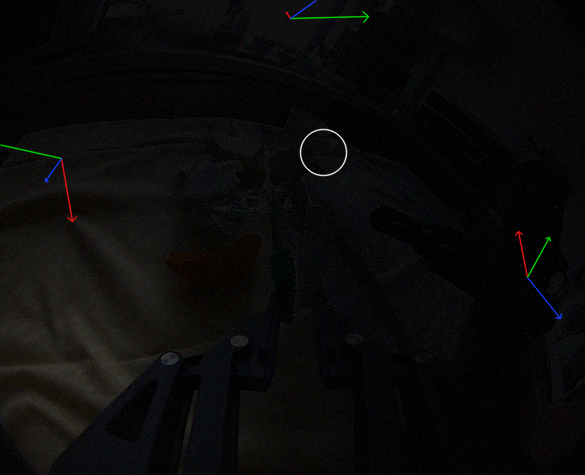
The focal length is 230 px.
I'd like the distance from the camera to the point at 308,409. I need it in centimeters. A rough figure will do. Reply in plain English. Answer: Its depth is about 12 centimetres.
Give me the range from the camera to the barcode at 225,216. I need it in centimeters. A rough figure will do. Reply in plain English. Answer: Maybe 14 centimetres.
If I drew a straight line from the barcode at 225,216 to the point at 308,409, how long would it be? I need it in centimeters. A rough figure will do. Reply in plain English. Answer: About 14 centimetres, straight-line.
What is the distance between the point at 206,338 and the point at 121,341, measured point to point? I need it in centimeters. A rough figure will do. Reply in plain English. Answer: That's roughly 5 centimetres.
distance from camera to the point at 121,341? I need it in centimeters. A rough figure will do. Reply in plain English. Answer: 10 centimetres, roughly.
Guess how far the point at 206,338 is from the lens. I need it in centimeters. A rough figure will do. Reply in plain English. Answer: 12 centimetres, roughly.
